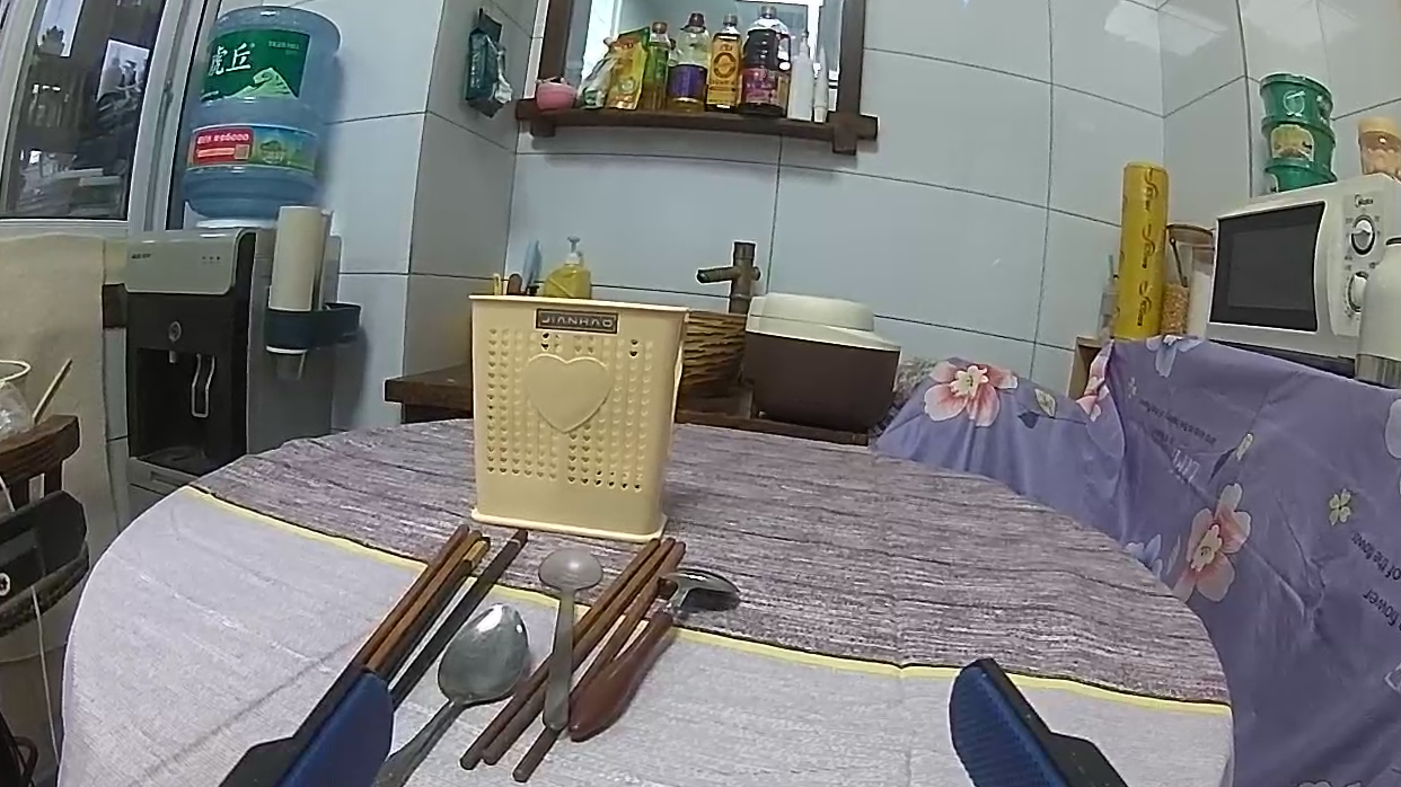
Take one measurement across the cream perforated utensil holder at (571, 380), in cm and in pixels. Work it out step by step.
Real span ≈ 13.2 cm
Edge pixels: (474, 408), (672, 426)
Span in pixels = √((672 − 474)² + (426 − 408)²) = 199 px
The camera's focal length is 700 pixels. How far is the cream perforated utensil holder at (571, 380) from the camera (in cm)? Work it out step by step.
Depth = focal length × real span ÷ span in pixels = 700 × 13.2 ÷ 199 = 46.4 cm
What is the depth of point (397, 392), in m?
1.095
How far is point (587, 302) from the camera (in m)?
0.419
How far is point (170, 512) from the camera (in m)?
0.403
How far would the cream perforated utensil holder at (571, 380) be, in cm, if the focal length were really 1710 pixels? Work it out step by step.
Depth = focal length × real span ÷ span in pixels = 1710 × 13.2 ÷ 199 = 113.4 cm
